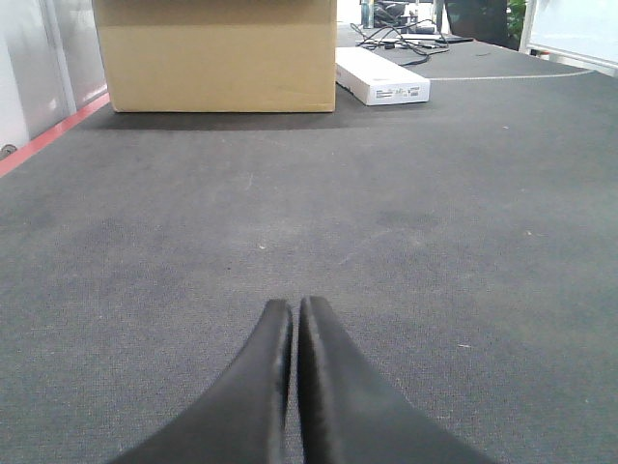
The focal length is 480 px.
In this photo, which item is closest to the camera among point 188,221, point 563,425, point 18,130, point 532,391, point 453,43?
point 563,425

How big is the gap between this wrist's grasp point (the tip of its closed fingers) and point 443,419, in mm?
201

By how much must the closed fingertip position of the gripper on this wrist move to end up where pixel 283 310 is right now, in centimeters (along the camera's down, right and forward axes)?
(-0.5, -0.4, -0.3)

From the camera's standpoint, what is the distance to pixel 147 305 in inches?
15.55

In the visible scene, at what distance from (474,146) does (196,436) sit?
77.0 centimetres

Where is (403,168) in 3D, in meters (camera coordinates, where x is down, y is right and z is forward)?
(-0.059, 0.148, 0.675)

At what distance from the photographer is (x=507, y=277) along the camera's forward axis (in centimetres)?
42.2

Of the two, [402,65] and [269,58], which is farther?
[402,65]

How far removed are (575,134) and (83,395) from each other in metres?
0.81

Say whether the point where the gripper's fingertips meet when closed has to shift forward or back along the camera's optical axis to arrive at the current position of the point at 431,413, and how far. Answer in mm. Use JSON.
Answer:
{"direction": "forward", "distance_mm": 162}

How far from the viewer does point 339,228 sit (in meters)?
0.51

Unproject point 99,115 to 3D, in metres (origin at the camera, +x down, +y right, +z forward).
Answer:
(-0.192, -0.402, 0.973)

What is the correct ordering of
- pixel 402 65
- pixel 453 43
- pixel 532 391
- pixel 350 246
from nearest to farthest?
pixel 532 391 → pixel 350 246 → pixel 402 65 → pixel 453 43

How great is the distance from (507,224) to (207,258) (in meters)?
0.32

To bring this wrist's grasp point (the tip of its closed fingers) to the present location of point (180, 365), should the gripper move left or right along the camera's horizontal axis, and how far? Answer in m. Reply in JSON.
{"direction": "left", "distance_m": 0.082}

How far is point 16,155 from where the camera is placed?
77.7cm

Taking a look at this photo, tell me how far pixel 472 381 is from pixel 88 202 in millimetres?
477

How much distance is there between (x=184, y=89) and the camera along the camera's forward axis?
0.95 meters

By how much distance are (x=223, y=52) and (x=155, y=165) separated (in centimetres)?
32.8

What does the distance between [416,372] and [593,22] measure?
146.5 centimetres

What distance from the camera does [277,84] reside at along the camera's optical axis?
0.95m

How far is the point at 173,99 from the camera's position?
963 mm

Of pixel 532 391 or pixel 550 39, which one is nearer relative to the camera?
pixel 532 391

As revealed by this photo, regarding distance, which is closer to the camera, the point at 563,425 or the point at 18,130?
the point at 563,425

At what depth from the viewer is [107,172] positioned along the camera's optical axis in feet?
2.24

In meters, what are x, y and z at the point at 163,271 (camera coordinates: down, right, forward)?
(0.056, -0.125, 0.442)

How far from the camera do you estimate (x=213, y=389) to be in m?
0.07
